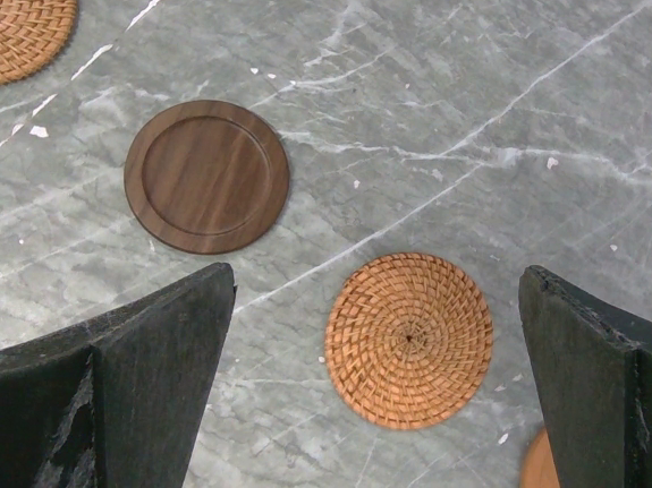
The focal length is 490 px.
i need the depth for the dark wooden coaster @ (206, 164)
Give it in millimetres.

283 millimetres.

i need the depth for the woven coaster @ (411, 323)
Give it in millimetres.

303 millimetres.

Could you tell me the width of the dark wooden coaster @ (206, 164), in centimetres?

8.9 centimetres.

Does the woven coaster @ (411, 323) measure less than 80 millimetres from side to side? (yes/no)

No.

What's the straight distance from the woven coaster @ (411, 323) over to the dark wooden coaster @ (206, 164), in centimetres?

15.3 centimetres.

